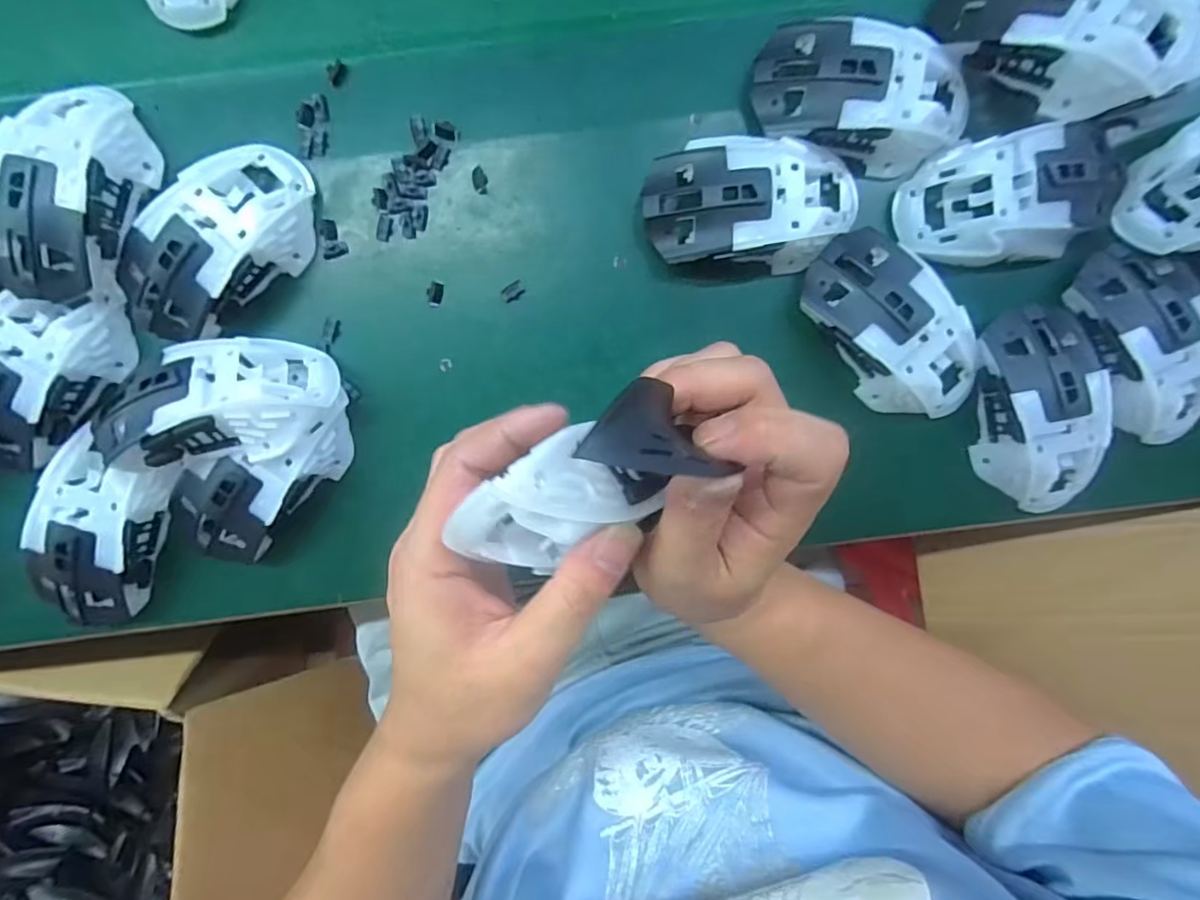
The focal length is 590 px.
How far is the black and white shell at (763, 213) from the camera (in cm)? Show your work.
Edges: (640, 199), (859, 208)
Actual size ~ 11.6 cm
Size in the image = sqrt((859 - 640)**2 + (208 - 199)**2) = 219 px
Distance = focal length * actual size / size in the image = 590 * 11.6 / 219 = 31.3 cm
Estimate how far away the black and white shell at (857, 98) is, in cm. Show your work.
Edges: (746, 98), (968, 98)
Actual size ~ 11.6 cm
Size in the image = 968 - 746 = 222 px
Distance = focal length * actual size / size in the image = 590 * 11.6 / 222 = 30.8 cm
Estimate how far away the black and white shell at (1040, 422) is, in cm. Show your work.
Edges: (1038, 305), (1038, 514)
Actual size ~ 11.7 cm
Size in the image = 514 - 305 = 209 px
Distance = focal length * actual size / size in the image = 590 * 11.7 / 209 = 33.0 cm
